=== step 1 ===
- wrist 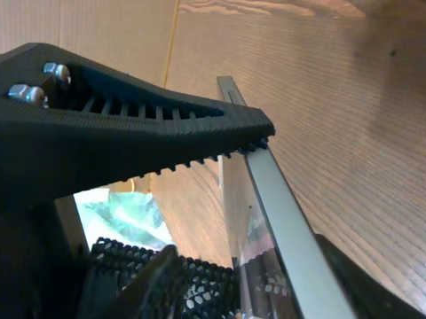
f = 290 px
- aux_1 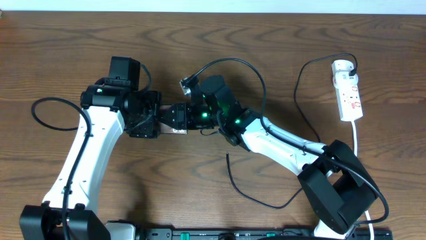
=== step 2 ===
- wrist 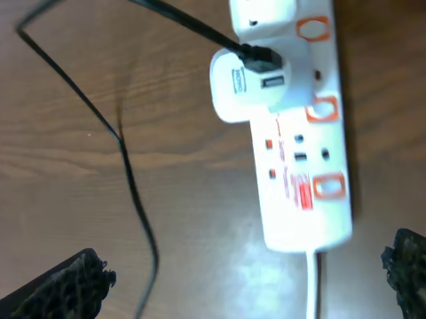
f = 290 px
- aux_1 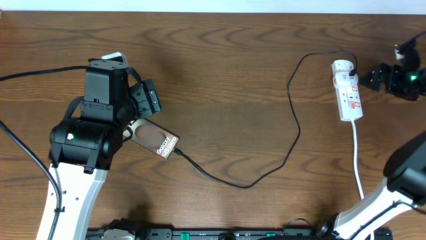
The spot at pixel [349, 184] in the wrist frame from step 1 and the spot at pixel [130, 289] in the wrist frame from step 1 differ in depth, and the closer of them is the spot at pixel [130, 289] in the wrist frame from step 1.
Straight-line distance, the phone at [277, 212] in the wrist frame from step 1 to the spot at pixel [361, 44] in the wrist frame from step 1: 21.7cm.
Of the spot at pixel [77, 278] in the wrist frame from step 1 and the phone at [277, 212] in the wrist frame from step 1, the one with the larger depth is the spot at pixel [77, 278] in the wrist frame from step 1.
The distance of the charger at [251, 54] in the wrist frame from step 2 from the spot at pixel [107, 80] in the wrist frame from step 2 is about 21.5cm.
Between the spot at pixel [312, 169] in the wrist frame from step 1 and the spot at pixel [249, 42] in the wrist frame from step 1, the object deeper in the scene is the spot at pixel [249, 42] in the wrist frame from step 1.
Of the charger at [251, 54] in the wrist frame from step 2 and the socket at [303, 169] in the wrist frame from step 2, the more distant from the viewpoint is the socket.
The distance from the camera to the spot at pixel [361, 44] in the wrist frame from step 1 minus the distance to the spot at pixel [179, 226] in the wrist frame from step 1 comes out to -36.2cm.
